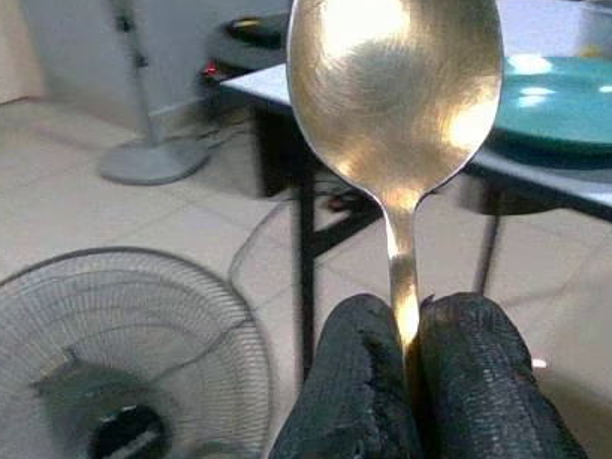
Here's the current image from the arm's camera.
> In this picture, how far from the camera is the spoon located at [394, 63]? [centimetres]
Depth: 11.7 centimetres.
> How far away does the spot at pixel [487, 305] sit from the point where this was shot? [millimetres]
Its depth is about 91 millimetres.
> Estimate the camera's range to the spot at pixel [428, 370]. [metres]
It's roughly 0.079 metres from the lens.
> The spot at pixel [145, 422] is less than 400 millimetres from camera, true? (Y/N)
N
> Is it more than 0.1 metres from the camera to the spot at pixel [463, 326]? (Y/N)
N
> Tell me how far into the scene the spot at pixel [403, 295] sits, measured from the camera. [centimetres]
Its depth is about 10.6 centimetres.
